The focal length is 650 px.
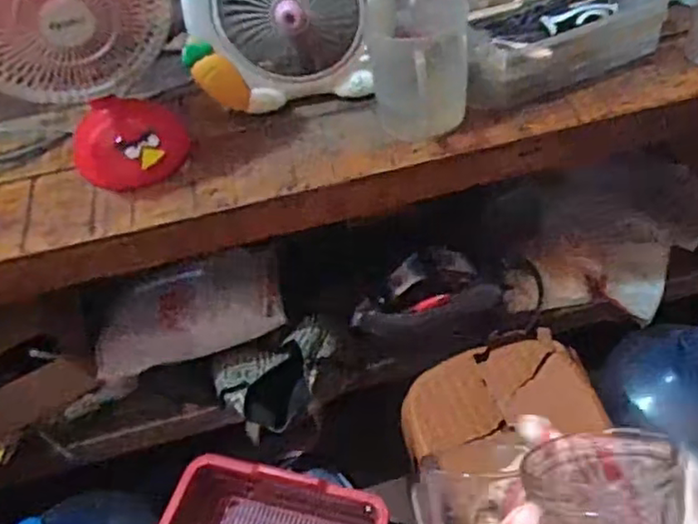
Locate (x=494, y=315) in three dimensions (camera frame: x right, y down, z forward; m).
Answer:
(0.245, 0.091, 1.061)

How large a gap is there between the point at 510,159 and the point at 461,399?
0.394 meters

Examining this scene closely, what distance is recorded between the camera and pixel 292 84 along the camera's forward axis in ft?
2.929

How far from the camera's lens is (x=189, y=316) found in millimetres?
1067

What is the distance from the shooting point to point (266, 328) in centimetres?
105.9

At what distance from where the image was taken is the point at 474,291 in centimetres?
105.0

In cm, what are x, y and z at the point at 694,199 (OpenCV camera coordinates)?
(65.2, -11.8, 114.6)

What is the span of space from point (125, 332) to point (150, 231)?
0.308 metres

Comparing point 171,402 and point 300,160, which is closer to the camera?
point 300,160

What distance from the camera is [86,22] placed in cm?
68.1

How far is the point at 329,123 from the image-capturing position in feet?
2.887

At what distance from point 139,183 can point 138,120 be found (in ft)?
0.323

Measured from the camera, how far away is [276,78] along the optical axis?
88.9cm

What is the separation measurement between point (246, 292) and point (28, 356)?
313 millimetres

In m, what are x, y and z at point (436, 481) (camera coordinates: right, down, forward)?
(0.050, 0.124, 0.358)

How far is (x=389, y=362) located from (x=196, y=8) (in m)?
0.572

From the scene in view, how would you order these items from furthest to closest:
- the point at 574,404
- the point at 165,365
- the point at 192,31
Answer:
the point at 165,365 → the point at 574,404 → the point at 192,31

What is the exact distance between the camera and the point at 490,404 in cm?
98.5

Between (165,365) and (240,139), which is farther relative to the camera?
(165,365)

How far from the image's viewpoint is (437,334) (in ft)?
3.413

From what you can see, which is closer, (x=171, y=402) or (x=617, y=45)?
(x=617, y=45)

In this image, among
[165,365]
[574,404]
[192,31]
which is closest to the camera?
[192,31]

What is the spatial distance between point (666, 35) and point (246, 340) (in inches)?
30.93
